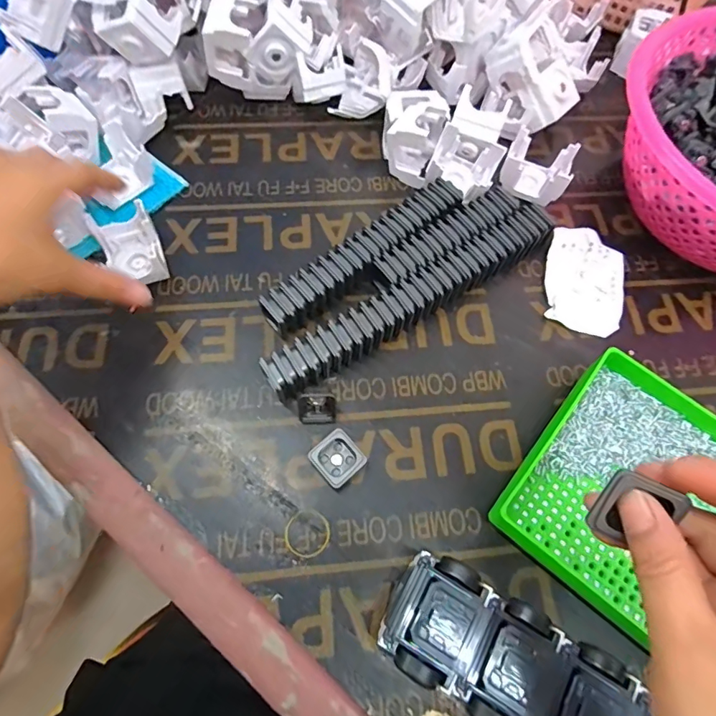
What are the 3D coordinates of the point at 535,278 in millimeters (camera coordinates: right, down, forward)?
(150, -67, 389)

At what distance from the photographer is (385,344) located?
359 mm

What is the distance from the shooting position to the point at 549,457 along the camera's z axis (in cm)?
31.4

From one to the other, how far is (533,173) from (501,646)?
37.7 cm

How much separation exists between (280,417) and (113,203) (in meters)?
0.229

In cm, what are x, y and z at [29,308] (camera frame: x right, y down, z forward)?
(-25.4, -3.8, 35.7)

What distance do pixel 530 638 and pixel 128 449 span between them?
10.76 inches

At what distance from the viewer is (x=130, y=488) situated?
30.2 cm

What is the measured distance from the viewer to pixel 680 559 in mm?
168

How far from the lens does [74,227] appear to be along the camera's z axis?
368 millimetres

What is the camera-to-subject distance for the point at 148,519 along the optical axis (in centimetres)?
29.0

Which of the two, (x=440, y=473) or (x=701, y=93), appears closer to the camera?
(x=440, y=473)

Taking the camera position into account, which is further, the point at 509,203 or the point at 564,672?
the point at 509,203

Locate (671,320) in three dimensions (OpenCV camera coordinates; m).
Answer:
(0.257, -0.031, 0.378)

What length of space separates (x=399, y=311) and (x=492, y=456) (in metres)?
0.124

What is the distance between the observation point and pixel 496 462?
1.074 ft

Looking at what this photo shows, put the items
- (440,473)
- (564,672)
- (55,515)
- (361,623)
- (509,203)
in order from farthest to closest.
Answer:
(55,515) > (509,203) > (440,473) > (361,623) > (564,672)

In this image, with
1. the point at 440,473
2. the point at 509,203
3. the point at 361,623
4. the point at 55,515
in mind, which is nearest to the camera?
the point at 361,623

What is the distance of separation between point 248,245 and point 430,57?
25.7 centimetres

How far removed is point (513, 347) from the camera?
36.3 centimetres

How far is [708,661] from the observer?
0.149m

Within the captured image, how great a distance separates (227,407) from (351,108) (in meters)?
0.303

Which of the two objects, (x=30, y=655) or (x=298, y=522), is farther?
(x=30, y=655)
